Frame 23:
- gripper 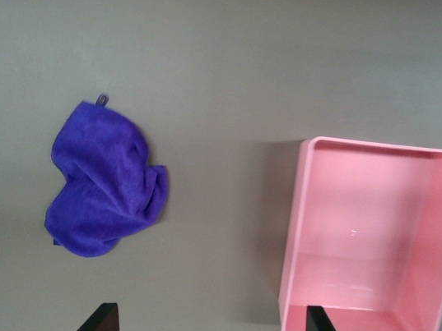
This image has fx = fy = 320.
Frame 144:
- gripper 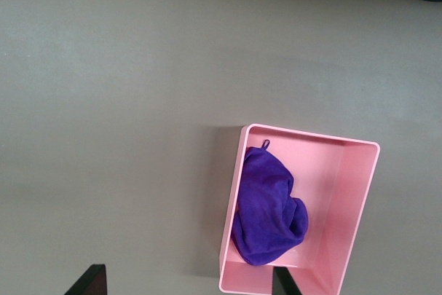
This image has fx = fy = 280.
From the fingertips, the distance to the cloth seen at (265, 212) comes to 42.8 centimeters.
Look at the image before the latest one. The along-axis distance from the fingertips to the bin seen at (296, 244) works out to 29.3 centimeters.
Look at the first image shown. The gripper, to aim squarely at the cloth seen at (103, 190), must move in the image up.
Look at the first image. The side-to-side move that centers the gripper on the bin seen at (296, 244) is 10.0 centimeters to the right.
